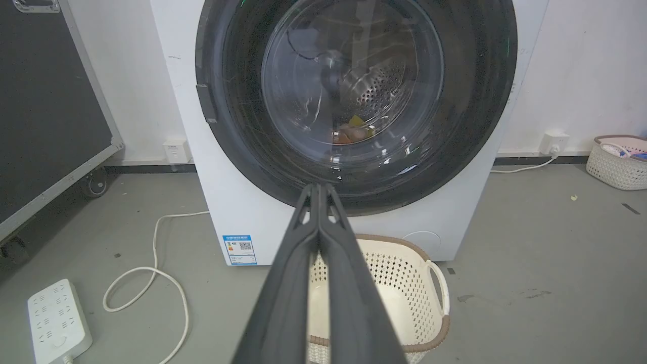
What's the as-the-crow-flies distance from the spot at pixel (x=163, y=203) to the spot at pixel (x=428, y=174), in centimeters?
97.8 centimeters
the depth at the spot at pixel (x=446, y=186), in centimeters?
53.7 centimeters
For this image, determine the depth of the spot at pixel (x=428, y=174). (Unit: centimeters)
47.0 centimeters
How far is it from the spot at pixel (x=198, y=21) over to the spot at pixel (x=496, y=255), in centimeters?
92.0 centimeters
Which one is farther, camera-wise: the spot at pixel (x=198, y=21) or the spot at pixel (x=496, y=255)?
the spot at pixel (x=496, y=255)
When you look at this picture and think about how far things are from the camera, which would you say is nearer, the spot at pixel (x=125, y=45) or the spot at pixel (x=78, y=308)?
the spot at pixel (x=78, y=308)
